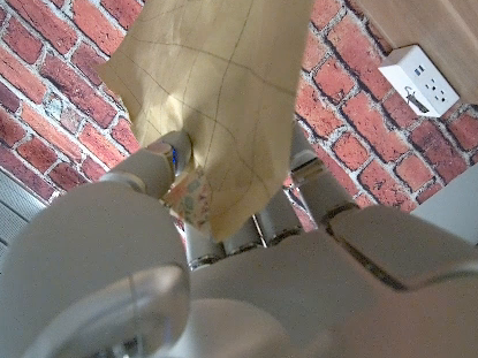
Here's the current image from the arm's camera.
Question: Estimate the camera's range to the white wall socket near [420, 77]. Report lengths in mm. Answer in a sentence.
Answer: Relative to the camera, the white wall socket near [420, 77] sits at a depth of 494 millimeters.

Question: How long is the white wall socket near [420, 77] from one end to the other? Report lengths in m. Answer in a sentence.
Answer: Measured along its longest side, the white wall socket near [420, 77] is about 0.150 meters.

